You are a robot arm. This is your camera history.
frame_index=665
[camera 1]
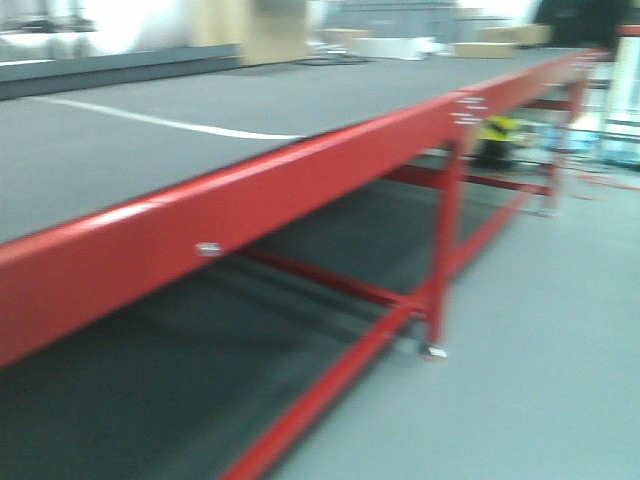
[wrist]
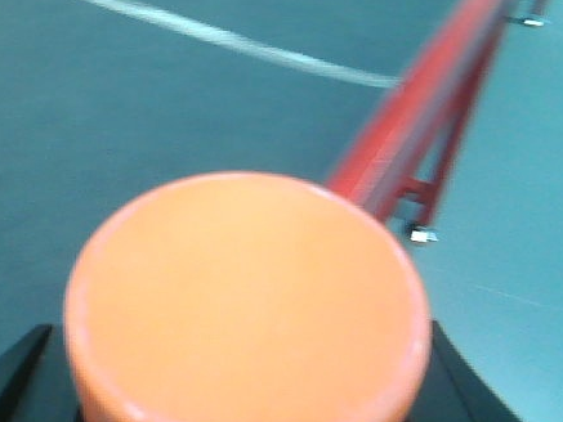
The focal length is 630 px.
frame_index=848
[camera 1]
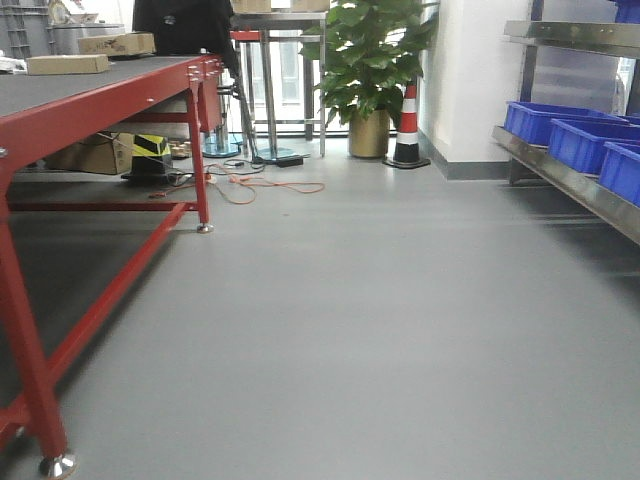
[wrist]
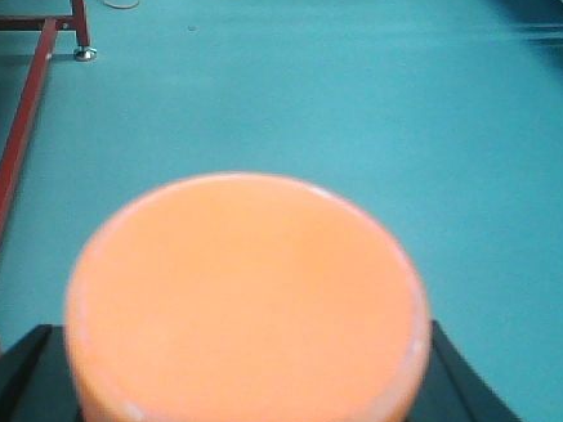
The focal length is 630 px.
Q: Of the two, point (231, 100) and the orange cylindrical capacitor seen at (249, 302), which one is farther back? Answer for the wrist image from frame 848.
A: Looks like point (231, 100).
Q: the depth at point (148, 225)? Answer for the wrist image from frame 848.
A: Estimated at 9.9 cm.
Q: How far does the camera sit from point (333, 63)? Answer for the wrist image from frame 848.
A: It's 211.5 cm away.
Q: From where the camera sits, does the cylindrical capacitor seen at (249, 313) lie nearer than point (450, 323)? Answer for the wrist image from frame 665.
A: yes
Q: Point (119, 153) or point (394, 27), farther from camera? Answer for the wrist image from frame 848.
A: My answer is point (394, 27).
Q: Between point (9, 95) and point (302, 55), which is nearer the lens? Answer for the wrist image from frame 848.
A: point (9, 95)
